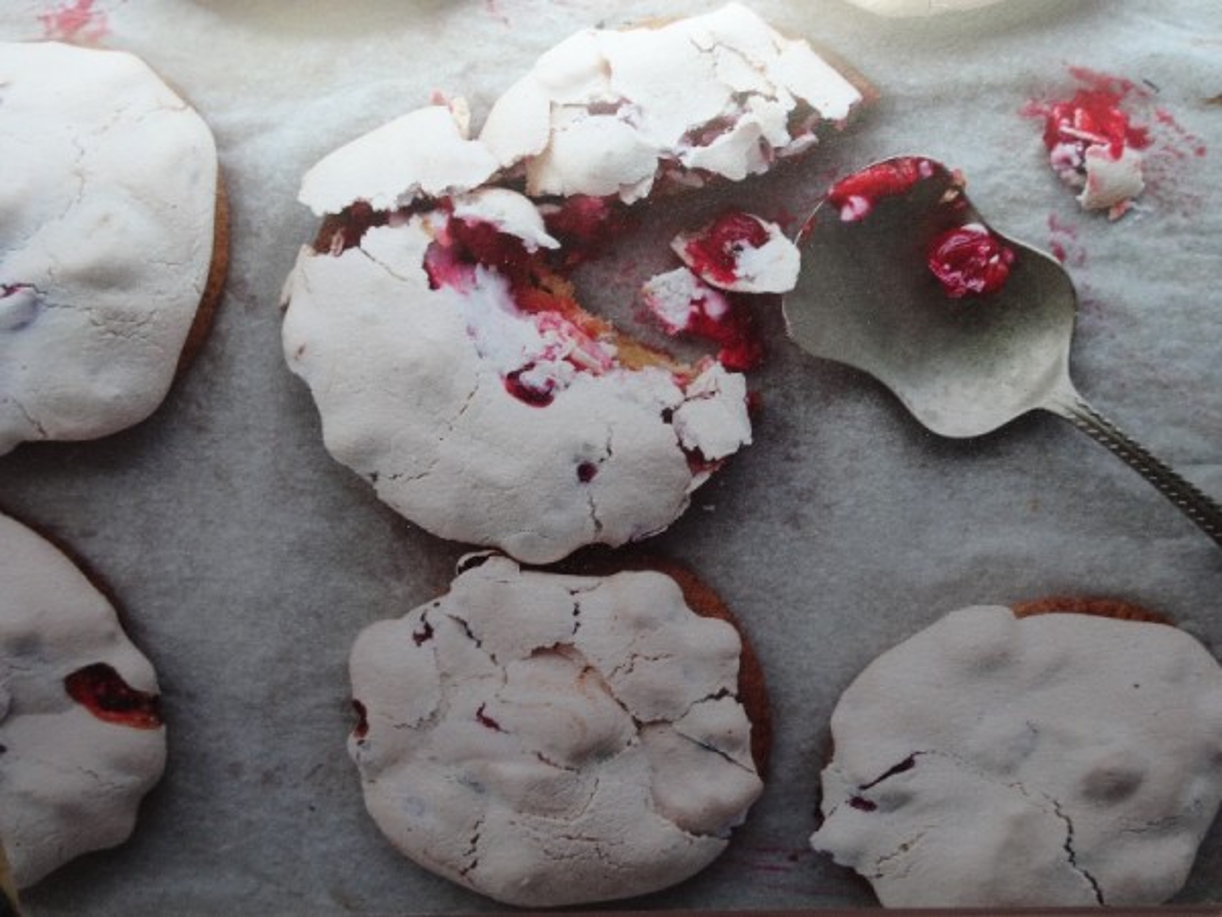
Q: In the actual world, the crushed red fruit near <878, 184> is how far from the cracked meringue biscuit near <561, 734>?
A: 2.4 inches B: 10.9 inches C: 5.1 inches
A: C
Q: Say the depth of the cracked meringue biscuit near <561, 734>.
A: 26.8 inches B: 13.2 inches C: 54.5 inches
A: B
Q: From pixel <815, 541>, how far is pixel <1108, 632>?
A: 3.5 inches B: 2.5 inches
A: B
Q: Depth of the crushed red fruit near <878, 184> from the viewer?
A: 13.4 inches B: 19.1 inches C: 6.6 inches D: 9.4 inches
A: A
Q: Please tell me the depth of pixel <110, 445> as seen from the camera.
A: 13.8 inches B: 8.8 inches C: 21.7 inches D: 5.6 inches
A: A
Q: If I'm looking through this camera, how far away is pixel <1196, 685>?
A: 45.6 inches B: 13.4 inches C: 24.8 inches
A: B
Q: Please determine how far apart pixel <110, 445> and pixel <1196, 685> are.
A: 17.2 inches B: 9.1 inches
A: B
